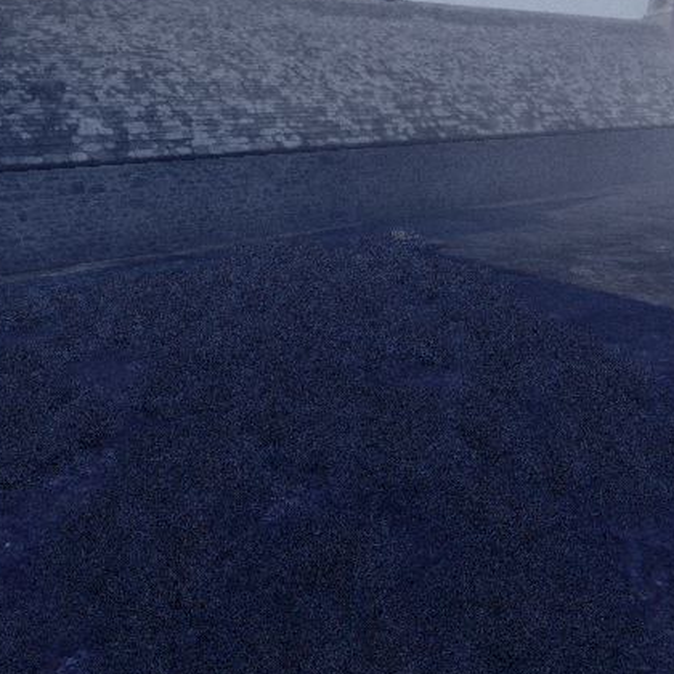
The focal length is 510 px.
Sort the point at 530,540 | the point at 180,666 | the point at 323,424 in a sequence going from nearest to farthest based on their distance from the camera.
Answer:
1. the point at 180,666
2. the point at 530,540
3. the point at 323,424

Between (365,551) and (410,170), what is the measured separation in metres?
18.6

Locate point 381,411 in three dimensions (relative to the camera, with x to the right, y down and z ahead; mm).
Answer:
(453, 784, 5458)

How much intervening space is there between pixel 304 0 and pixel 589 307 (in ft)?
64.8

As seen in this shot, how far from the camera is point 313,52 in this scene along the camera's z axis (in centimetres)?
2059

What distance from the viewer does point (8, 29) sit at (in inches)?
609

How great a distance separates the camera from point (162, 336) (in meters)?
8.55

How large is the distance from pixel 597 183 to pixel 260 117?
1844 cm

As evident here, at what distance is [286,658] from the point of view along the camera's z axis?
3.11m

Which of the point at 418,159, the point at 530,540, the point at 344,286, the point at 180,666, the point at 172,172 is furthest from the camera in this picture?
the point at 418,159

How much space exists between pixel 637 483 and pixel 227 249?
13.6 m

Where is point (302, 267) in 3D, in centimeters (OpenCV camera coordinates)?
(-83, -164, 1194)

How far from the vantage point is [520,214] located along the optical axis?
67.3 feet

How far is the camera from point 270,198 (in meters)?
17.7

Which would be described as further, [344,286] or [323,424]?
[344,286]

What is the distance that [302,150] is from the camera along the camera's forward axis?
57.8 ft

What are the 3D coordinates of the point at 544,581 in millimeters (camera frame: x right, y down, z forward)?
(1383, 1637, 3530)

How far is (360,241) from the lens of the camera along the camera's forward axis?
13747mm

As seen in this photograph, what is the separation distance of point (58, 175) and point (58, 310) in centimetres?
610

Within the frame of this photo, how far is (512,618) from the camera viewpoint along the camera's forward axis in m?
3.41

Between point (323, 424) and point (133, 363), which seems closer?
point (323, 424)

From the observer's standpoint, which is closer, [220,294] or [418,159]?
[220,294]

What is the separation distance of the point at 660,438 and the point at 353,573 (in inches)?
137
